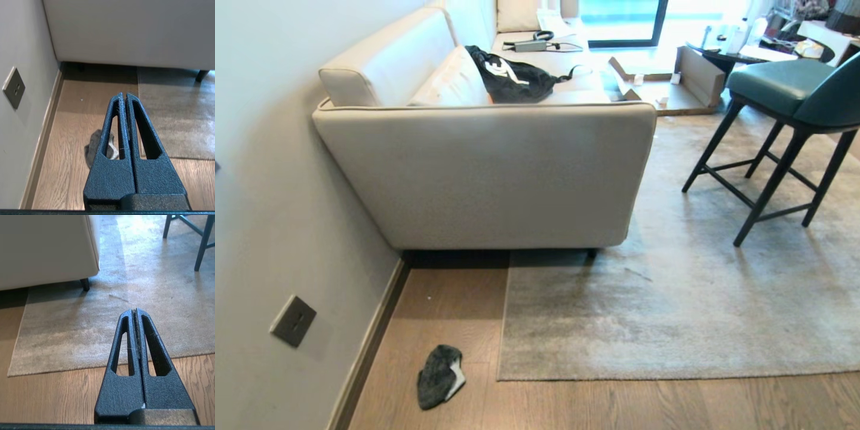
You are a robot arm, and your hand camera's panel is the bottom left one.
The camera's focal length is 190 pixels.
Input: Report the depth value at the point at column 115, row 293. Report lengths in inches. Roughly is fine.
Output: 41 inches
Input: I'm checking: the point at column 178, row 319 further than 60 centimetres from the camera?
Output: Yes
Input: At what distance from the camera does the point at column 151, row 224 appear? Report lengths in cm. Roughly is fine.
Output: 136 centimetres
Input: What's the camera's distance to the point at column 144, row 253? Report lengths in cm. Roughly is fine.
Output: 118 centimetres
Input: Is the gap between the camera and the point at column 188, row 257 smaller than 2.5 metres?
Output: Yes
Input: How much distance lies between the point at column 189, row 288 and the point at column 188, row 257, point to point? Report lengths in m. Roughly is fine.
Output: 0.26 metres
